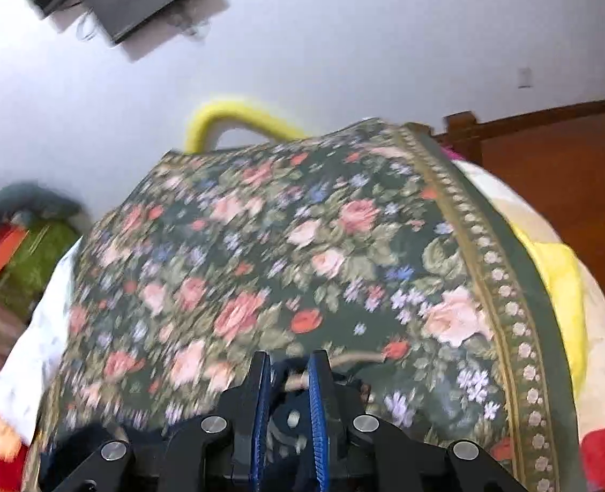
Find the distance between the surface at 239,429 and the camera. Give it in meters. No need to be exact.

0.07 m

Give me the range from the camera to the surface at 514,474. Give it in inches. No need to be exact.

6 in

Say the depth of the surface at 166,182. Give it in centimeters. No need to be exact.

56 cm

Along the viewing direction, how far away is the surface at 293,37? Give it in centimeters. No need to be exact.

100 cm

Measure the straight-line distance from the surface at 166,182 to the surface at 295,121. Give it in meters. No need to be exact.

0.80 m

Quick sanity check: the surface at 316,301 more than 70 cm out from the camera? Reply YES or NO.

NO

